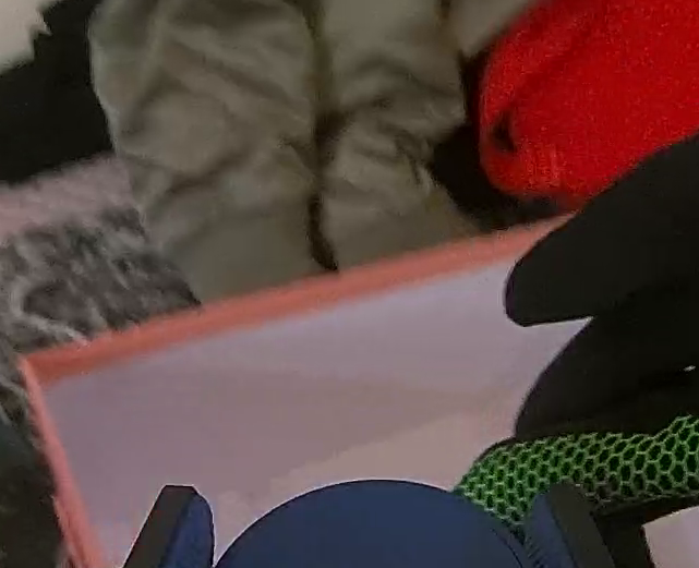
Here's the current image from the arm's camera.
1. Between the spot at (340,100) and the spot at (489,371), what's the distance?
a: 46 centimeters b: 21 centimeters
b
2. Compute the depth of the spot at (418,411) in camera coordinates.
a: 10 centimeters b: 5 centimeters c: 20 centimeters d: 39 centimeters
d
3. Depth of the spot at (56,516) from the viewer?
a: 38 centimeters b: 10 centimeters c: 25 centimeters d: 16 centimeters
a
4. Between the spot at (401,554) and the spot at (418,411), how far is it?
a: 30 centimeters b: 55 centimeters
a
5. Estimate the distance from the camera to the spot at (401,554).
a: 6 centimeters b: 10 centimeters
b
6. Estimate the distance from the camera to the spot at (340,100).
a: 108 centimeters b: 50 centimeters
b
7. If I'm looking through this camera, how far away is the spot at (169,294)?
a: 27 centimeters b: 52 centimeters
b
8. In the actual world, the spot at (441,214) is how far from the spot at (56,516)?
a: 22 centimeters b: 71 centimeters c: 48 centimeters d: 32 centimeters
d
